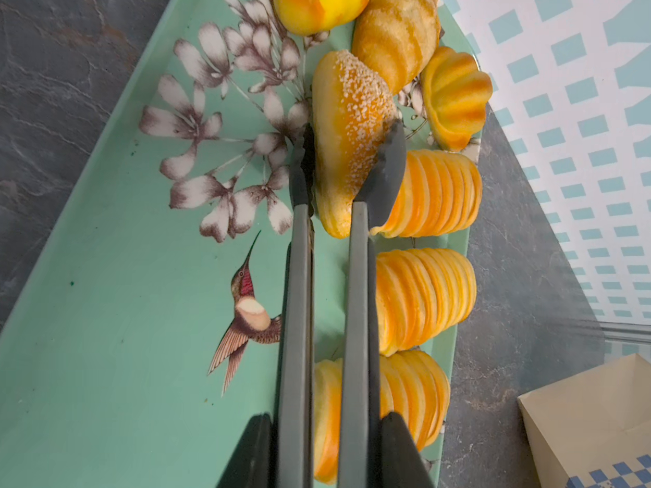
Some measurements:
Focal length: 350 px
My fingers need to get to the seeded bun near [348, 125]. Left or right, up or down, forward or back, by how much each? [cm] Right 1.6 cm / up 5.6 cm / forward 12.0 cm.
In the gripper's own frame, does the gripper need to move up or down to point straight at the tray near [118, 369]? Down.
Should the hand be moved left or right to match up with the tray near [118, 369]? Left.
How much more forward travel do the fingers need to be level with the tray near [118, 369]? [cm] Approximately 5.6 cm.
